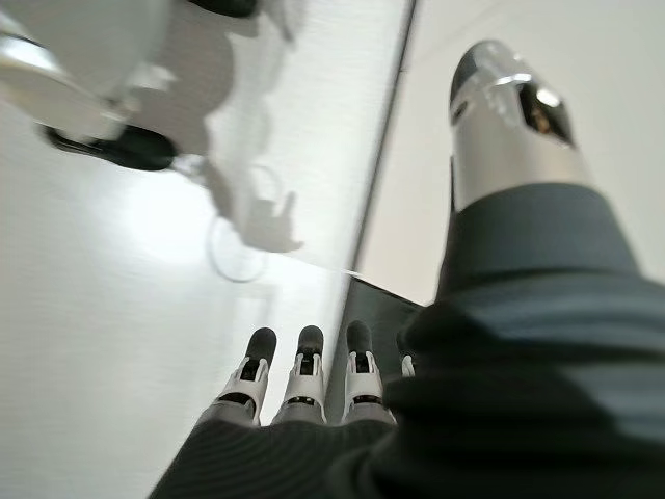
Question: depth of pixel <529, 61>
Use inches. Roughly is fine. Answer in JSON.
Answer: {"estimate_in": 14}

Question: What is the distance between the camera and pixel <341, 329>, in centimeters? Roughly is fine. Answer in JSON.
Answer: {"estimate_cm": 68}

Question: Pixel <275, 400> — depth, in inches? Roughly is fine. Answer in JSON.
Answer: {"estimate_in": 26}

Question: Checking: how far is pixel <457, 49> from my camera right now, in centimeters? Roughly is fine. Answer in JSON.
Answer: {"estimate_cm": 48}

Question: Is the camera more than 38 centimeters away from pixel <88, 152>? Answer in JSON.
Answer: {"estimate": true}

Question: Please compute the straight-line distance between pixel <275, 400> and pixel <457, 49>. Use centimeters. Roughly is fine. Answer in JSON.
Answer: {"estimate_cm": 71}

